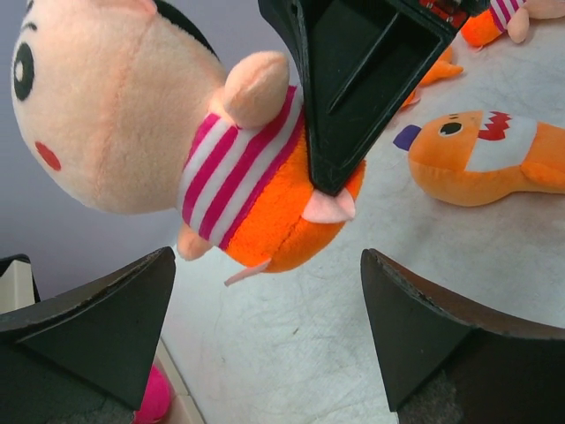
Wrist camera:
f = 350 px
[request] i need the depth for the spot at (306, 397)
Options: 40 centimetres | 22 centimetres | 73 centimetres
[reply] 40 centimetres
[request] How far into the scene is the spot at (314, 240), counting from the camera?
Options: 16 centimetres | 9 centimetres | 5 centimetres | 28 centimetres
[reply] 16 centimetres
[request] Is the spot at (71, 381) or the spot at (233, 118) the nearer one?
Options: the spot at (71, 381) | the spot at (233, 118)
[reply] the spot at (71, 381)
